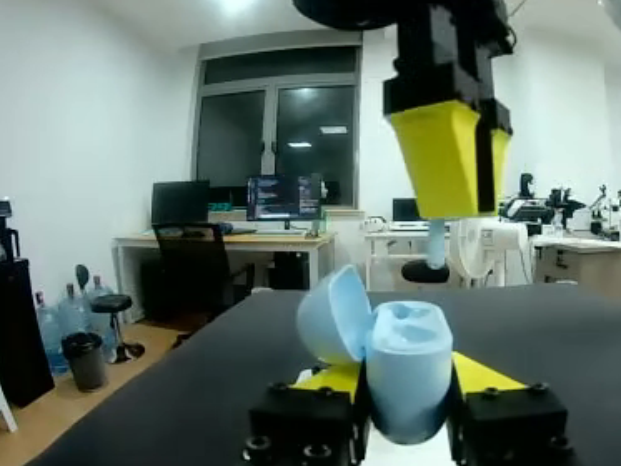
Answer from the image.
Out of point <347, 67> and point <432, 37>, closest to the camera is point <432, 37>.
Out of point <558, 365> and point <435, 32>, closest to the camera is point <435, 32>.
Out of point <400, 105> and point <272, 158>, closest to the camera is point <400, 105>.
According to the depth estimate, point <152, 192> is 2655 mm from the camera.
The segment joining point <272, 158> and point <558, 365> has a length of 2947 mm.
